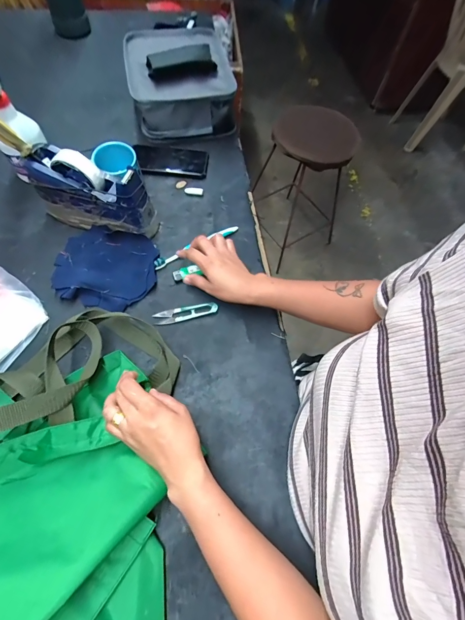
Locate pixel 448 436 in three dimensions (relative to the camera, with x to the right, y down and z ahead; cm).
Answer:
(12.6, 7.4, 18.0)

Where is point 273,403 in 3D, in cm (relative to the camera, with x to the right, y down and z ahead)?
(5.9, 13.6, 44.8)

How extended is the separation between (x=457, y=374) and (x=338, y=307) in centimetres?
24.2

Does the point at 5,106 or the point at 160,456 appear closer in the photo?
the point at 160,456

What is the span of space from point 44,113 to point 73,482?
0.804 m

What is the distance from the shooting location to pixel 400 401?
0.219 m

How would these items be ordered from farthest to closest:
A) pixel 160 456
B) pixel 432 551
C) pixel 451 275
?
pixel 160 456, pixel 451 275, pixel 432 551

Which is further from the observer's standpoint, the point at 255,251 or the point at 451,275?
the point at 255,251

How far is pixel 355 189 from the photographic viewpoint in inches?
69.89

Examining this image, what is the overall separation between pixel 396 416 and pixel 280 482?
0.243 meters

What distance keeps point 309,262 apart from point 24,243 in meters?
1.255

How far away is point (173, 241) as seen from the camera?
1.876 feet

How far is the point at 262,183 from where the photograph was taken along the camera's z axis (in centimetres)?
171.7

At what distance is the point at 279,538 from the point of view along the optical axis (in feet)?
1.208

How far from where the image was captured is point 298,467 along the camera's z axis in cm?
34.7

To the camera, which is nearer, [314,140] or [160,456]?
[160,456]

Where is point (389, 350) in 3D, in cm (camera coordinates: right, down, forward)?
(12.1, 3.1, 23.8)

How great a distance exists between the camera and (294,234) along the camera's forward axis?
5.219 ft

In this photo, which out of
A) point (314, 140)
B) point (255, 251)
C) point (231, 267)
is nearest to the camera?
point (231, 267)

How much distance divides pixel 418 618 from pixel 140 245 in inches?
21.57

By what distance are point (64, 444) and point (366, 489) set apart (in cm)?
32.4

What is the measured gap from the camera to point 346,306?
1.398ft

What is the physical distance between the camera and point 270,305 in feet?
1.524
